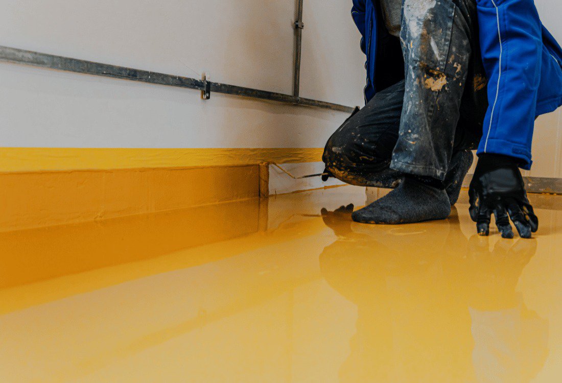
Q: distance the surface at (472, 37) and the black glove at (500, 197)
(in m)
A: ~0.41 m
Q: farther from camera: the black glove or the dark sock at (406, 204)?
A: the dark sock
Q: Does the surface at (527, 62) or the surface at (387, 80) sit farther from the camera?
A: the surface at (387, 80)
Q: Tell me the distance from the viewpoint to the surface at (472, 37). (in m)
A: ~1.64 m
Q: Please tell me the depth of the surface at (367, 214) as seen from the camera. (in m)
A: ~1.72 m
Q: Distance from the dark sock at (406, 204) to the surface at (387, 80) in m?
A: ~0.42 m
